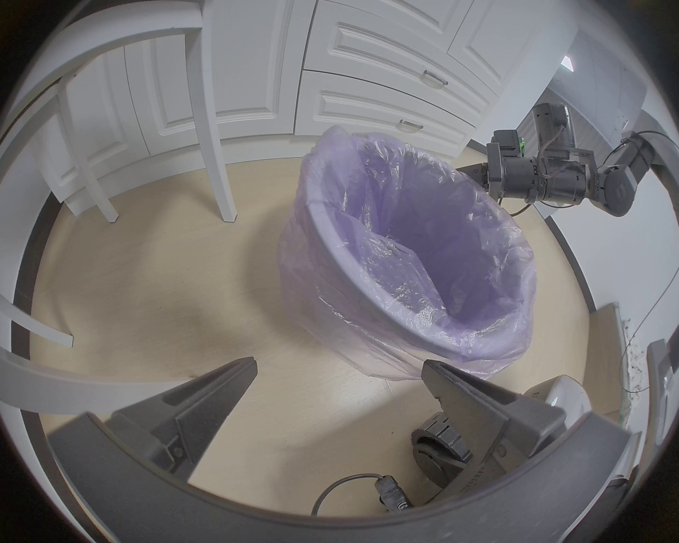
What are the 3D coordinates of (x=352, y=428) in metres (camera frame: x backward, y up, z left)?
(-0.237, -0.251, -0.021)

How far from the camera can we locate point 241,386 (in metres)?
0.075

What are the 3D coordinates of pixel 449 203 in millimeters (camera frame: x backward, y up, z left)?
(-201, 86, -139)

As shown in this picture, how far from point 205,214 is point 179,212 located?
0.243 feet

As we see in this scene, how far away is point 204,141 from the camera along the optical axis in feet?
0.644

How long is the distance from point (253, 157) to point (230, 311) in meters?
0.447

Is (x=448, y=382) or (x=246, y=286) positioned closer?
(x=448, y=382)

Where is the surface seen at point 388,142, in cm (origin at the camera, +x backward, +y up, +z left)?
(-17.2, 14.1, -5.4)

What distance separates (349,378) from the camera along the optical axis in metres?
0.277

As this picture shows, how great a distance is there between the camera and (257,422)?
0.695 feet

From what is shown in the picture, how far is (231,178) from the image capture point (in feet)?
1.371

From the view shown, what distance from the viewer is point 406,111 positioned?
0.455 metres

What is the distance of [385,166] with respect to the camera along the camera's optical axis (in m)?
0.185

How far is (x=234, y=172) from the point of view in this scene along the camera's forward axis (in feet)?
1.413

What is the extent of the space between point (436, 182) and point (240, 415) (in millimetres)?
424

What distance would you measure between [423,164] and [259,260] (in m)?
0.312

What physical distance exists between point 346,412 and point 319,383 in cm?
6.5

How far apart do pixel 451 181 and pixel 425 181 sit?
0.107ft

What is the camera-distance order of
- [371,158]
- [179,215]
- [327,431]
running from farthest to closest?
[179,215], [327,431], [371,158]

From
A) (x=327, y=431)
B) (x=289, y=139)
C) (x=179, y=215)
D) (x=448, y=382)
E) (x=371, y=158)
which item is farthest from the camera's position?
(x=289, y=139)

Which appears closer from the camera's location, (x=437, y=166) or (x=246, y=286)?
(x=437, y=166)

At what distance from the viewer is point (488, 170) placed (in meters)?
0.181

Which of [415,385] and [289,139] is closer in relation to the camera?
[415,385]
